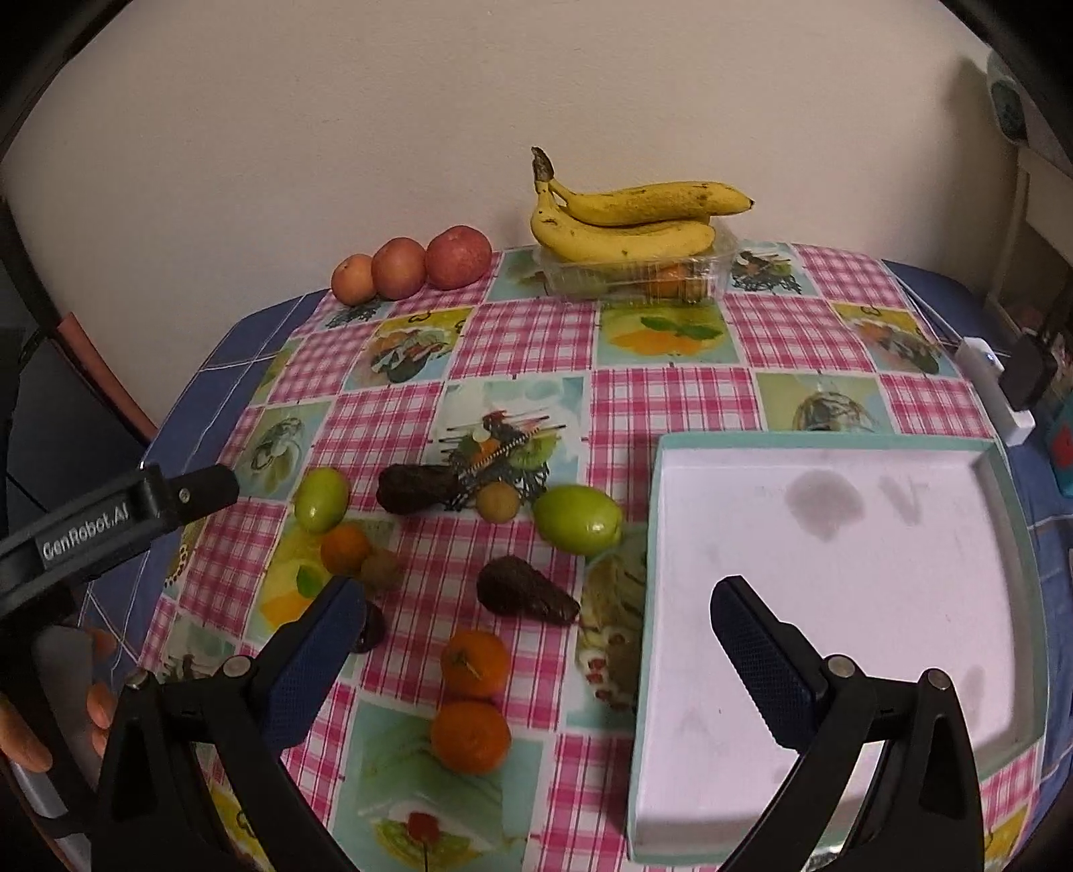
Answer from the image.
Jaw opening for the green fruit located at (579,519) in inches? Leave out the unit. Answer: 2.0
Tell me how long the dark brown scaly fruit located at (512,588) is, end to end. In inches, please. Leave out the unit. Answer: 2.0
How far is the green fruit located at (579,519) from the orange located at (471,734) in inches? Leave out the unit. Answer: 4.9
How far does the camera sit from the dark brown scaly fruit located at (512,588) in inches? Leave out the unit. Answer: 8.1
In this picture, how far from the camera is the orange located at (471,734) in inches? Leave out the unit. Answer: 6.3
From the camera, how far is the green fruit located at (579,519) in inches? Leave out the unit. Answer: 8.5
